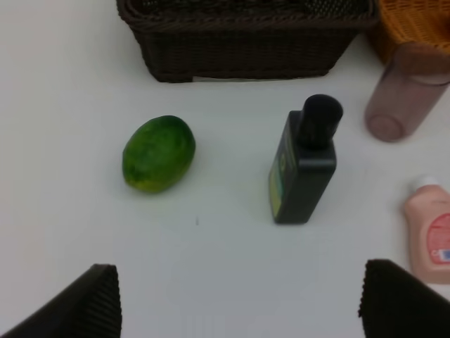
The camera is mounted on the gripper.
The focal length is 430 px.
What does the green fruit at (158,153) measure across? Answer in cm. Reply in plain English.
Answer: The width of the green fruit at (158,153) is 8.1 centimeters.
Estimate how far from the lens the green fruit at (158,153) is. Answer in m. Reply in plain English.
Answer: Along the camera's viewing axis, the green fruit at (158,153) is 0.388 meters out.
